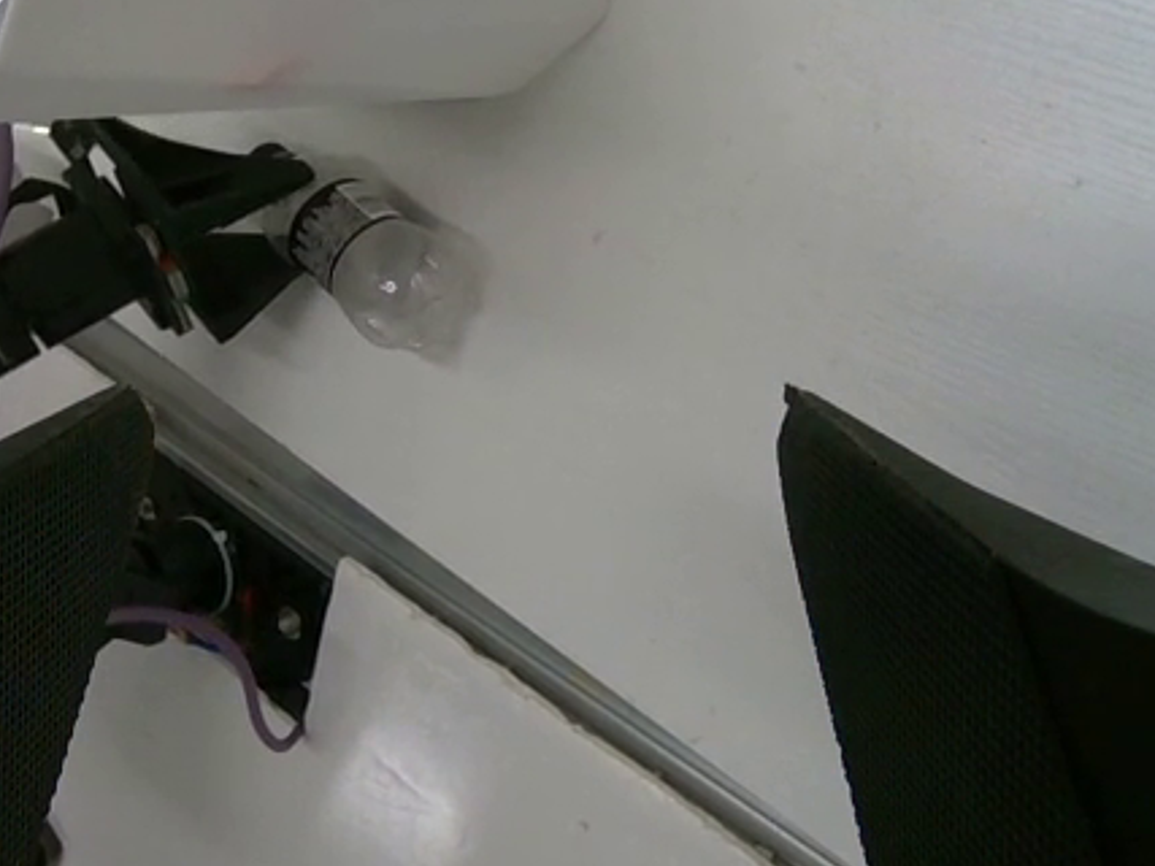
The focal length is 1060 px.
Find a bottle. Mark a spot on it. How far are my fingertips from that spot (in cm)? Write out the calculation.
Where the fingertips would meet: at (461, 405), depth ≈ 14.9 cm
Bottle: at (401, 277), depth ≈ 54.3 cm
Forward = object depth − fingertip depth = 54.3 − 14.9 = 39.4 cm
Right of the fingertips ≈ -4.7 cm
Down from the fingertips ≈ -2.2 cm
Total distance = √(forward² + right² + down²) = √(39.4² + (-4.7)² + (-2.2)²) = 39.7 cm
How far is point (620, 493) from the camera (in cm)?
50.4
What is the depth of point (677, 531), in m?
0.487
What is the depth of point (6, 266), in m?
0.488
